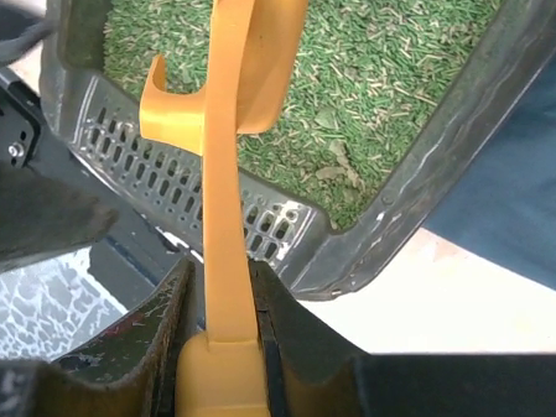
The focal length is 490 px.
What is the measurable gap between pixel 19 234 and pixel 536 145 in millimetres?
260

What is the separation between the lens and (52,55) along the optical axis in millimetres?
289

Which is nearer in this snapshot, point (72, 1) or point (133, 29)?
point (72, 1)

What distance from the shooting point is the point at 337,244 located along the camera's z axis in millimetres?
263

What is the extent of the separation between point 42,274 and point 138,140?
0.284 metres

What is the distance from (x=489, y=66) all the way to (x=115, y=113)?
0.705 ft

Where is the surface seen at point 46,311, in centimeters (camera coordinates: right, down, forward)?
(-26.3, 11.7, 53.1)

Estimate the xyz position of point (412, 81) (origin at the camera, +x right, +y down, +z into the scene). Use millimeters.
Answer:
(75, -72, 277)

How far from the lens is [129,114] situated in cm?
29.5

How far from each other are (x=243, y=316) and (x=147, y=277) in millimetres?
375

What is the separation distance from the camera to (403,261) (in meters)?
0.354

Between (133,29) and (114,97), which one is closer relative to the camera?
(114,97)

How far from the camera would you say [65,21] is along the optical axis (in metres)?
0.291

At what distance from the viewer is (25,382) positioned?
31 mm

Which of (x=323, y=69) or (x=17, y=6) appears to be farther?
(x=323, y=69)

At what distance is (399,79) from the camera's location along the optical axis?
28.0cm

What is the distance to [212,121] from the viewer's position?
129 mm

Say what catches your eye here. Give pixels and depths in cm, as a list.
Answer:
- yellow scoop (247, 48): 14.4 cm
- dark grey-brown litter box (159, 167): 30.7 cm
